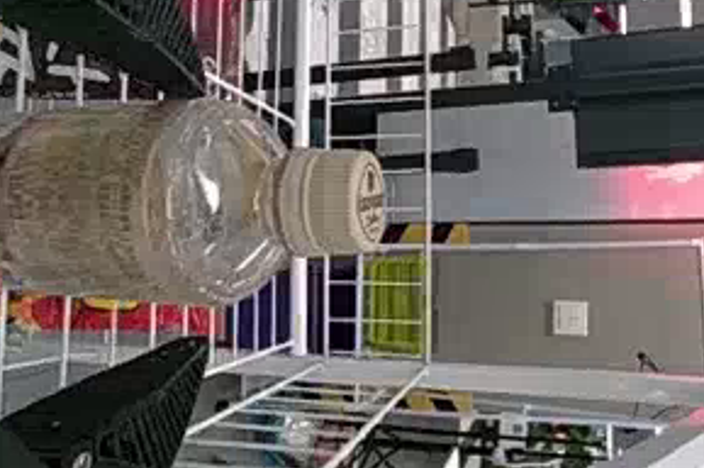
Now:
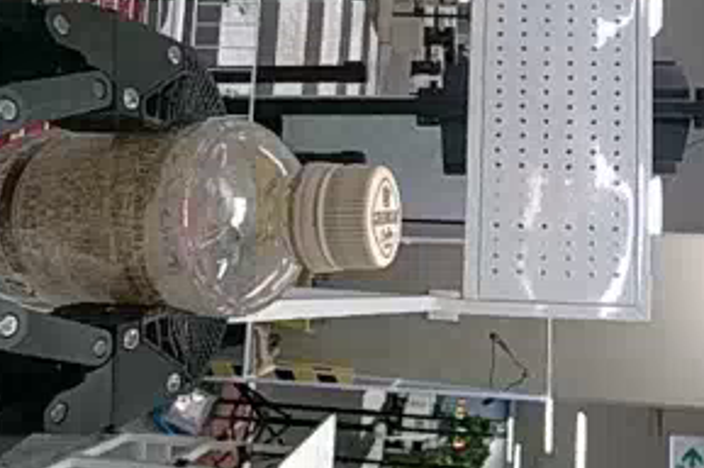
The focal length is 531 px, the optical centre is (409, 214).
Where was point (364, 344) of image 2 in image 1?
[481, 365]
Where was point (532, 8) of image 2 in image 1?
out of view
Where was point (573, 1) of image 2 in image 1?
out of view
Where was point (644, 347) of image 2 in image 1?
out of view
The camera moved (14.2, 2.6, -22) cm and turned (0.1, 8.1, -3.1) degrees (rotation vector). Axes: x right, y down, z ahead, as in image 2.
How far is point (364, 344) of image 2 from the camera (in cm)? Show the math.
In image 1: (481, 365)
Lens distortion: small
With the camera's turn undone = (481, 365) rotated by (-0.1, -8.1, 3.1) degrees = (397, 366)
Disparity in x = 397 - 364 = 33 px
Pixels from centre = 397 - 409 = -12 px
Depth = (focal length × move right - pixels from centre × move ahead) / disparity = (531 × 14.2 - (-12) × (-22)) / 33 = (7540.2 - 264) / 33 = 7276.2 / 33 = 220.5 cm
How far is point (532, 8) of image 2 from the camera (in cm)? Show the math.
In image 1: out of view, so can't triangulate
Estimated depth ≈ 57.5 cm
